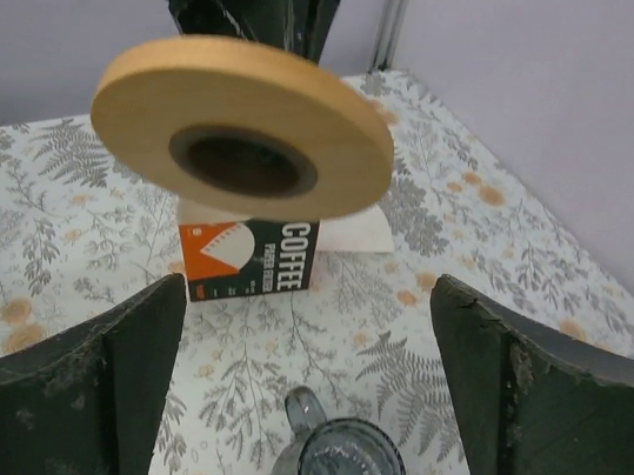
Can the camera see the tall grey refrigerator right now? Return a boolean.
false
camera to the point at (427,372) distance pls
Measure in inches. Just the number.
19.0
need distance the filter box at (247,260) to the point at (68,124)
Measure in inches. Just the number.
15.4
